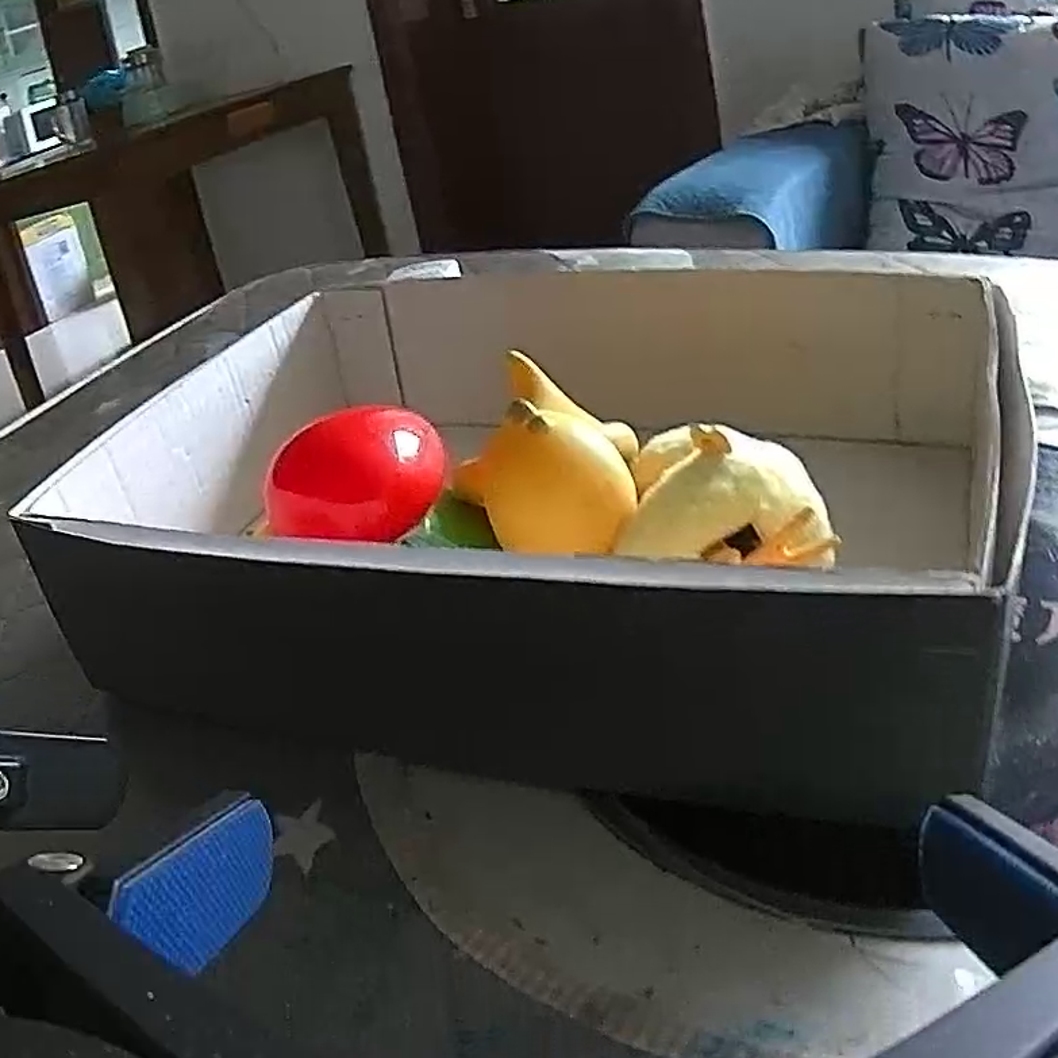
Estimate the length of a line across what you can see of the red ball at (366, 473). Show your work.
Physical size ≈ 5.3 cm
Edge pixels: (268, 473), (446, 473)
Size in pixels = 446 - 268 = 178 px
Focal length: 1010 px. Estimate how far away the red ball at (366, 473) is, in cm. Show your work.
Depth = focal length × physical size / size in pixels = 1010 × 5.3 / 178 = 30.1 cm
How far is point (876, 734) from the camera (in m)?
0.201
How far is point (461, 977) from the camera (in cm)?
20.2
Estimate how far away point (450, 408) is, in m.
0.417
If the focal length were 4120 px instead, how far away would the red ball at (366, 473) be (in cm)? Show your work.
Depth = focal length × physical size / size in pixels = 4120 × 5.3 / 178 = 122.7 cm
